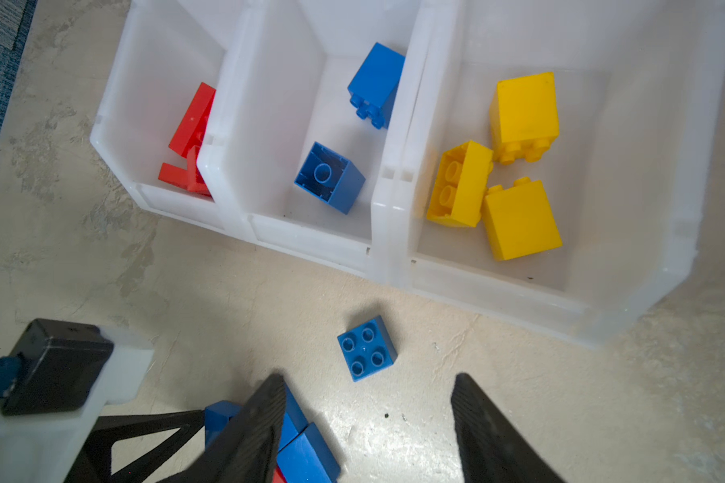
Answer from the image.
Which is farther from the gripper's fingertips, the blue lego @ x=331, y=178 or the blue brick @ x=371, y=87? blue brick
What should the robot do to move the yellow brick @ x=522, y=109 to where the blue lego @ x=331, y=178 is? Give the distances along the camera's left/right, up/down and forward/back. (in cm) left by 12.3, down by 3.5 and forward by 2.6
